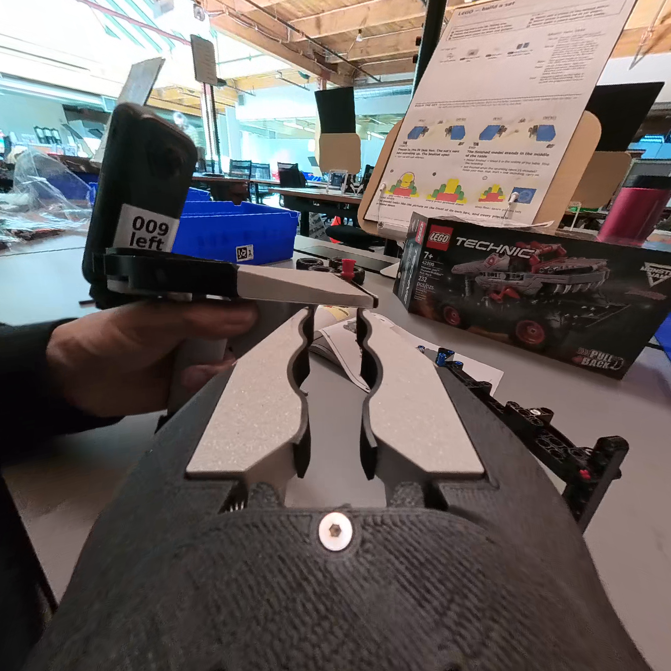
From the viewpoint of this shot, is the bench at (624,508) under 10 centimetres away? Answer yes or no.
no
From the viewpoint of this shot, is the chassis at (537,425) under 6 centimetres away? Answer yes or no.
no
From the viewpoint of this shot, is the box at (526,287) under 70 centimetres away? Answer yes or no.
yes
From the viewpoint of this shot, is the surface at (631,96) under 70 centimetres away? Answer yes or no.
no
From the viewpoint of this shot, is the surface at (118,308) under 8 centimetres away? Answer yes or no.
no
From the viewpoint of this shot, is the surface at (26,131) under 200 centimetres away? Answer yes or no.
no
